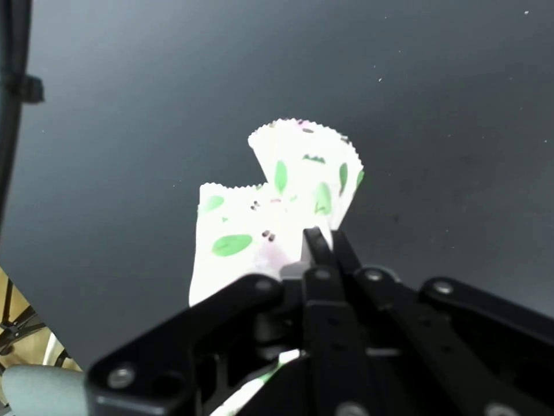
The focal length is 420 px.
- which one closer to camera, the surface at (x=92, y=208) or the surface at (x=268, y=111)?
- The nearer one is the surface at (x=268, y=111).
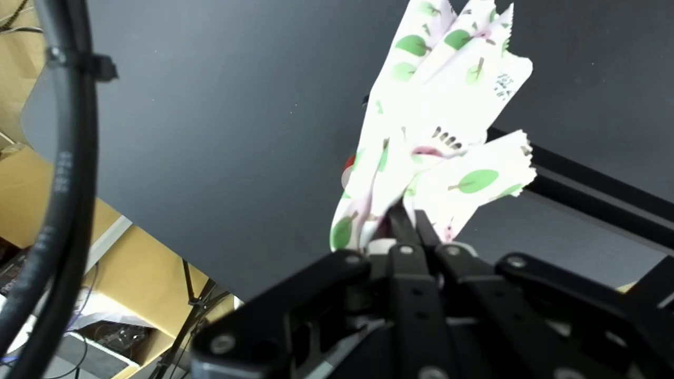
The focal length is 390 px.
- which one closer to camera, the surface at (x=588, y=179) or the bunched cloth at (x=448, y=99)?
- The nearer one is the bunched cloth at (x=448, y=99).
